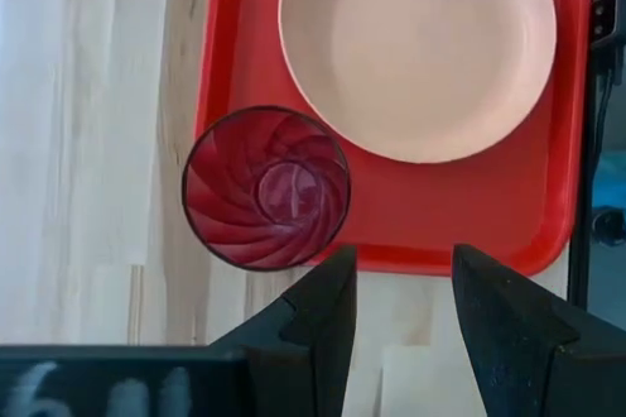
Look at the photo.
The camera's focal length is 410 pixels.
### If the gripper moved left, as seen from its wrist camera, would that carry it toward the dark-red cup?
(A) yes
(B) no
A

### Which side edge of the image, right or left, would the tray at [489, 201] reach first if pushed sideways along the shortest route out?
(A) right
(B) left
A

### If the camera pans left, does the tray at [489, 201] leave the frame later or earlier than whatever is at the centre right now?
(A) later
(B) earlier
B

